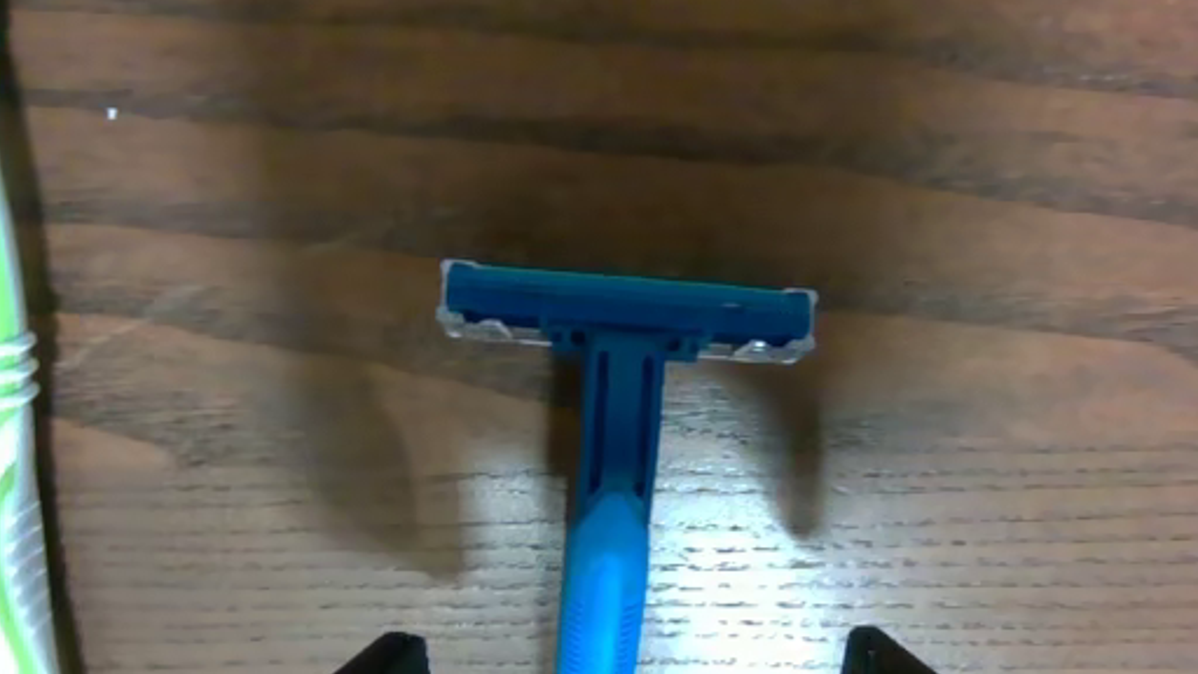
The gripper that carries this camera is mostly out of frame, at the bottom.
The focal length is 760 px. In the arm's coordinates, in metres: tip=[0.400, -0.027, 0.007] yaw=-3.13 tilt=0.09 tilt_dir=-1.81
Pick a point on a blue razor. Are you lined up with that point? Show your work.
Blue razor: pixel (609, 541)
Where the gripper would land: (607, 668)
Offset right in the image ≈ 0.000 m
Offset up in the image ≈ 0.019 m
Image right, in the arm's axes = (cos(yaw), sin(yaw)) = (cos(-3.13), sin(-3.13)) = (-1.000, -0.012)
Image up, in the arm's axes = (-sin(yaw), cos(yaw)) = (0.012, -1.000)
Move = offset right · image right + offset up · image up = 0.000 · (-1.000, -0.012) + 0.019 · (0.012, -1.000) = (0.000, -0.019) m
Target = tip + move = (0.400, -0.027) + (0.000, -0.019) = (0.400, -0.046) m
Length of the move = √(0.000² + (-0.019)²) = 0.019 m
Lined up (within 0.02 m)? 0.019 < 0.02, so yes
